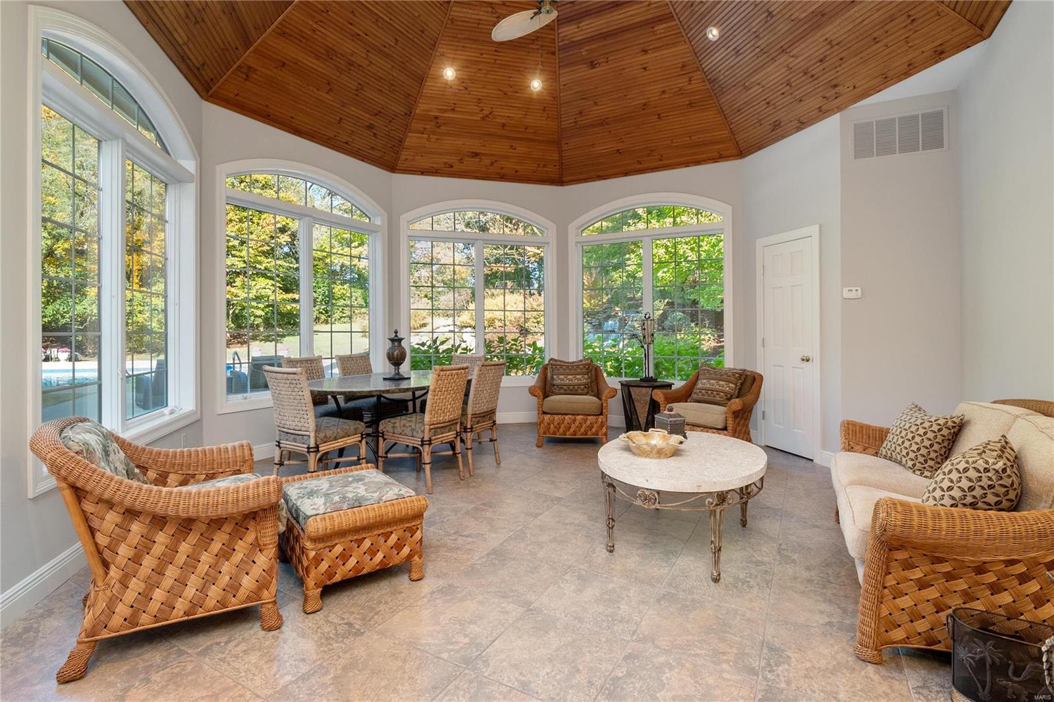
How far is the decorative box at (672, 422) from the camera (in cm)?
304.1
